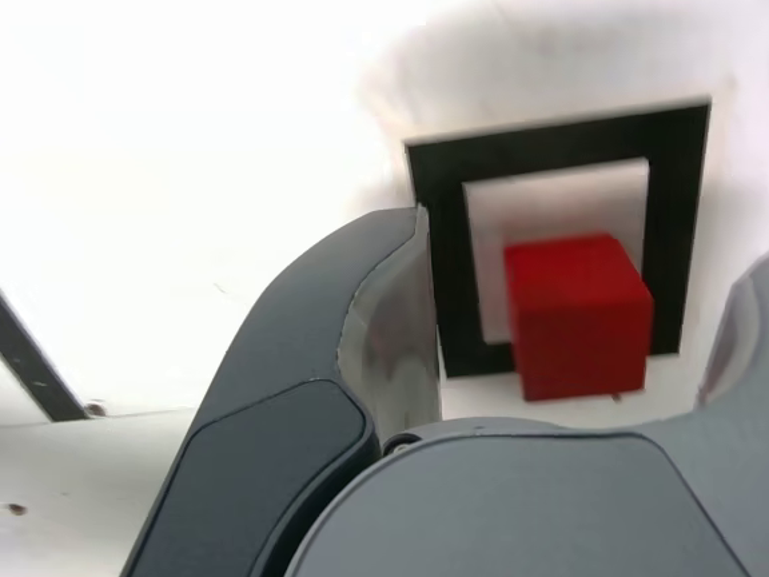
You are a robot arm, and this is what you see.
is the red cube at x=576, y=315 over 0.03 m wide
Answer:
Yes.
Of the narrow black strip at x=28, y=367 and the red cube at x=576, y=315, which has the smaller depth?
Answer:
The red cube.
